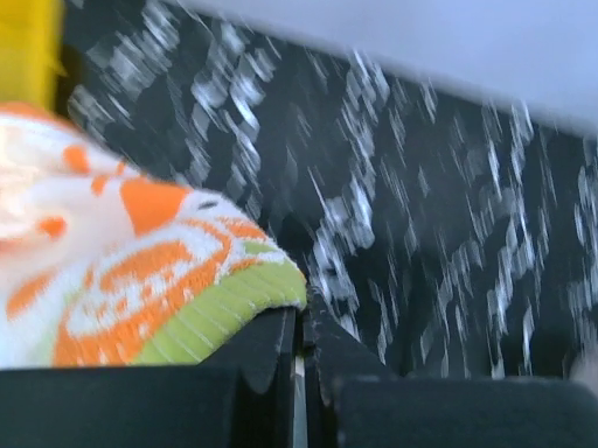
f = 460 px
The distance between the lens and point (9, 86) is 43.2cm.
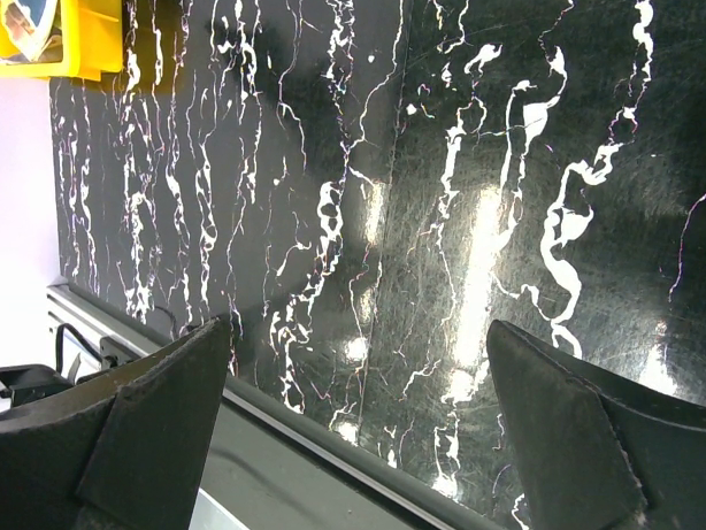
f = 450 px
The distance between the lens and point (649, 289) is 22.0cm.
